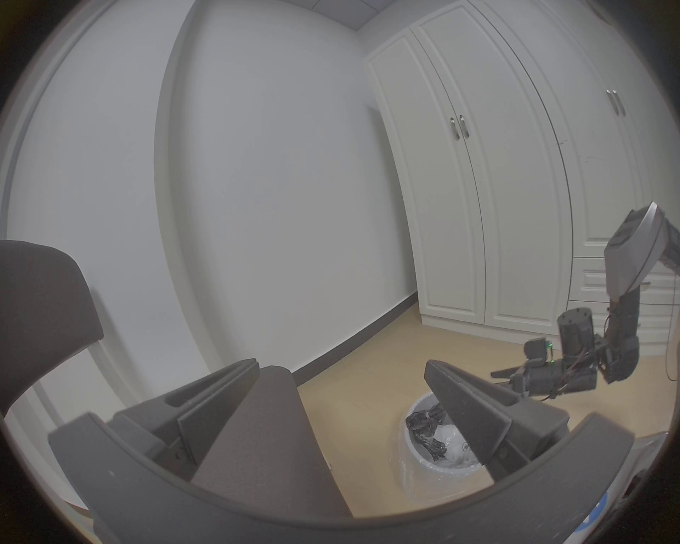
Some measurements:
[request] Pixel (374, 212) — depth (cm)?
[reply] That's 111.3 cm.
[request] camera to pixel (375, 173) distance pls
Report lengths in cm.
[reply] Roughly 111.8 cm from the viewpoint.
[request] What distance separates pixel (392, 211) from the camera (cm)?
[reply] Estimated at 122.3 cm.
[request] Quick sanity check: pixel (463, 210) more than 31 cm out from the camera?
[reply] yes
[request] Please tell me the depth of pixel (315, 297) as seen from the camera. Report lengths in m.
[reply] Maybe 0.875 m.
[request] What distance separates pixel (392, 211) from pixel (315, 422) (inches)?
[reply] Straight line: 50.5 in.
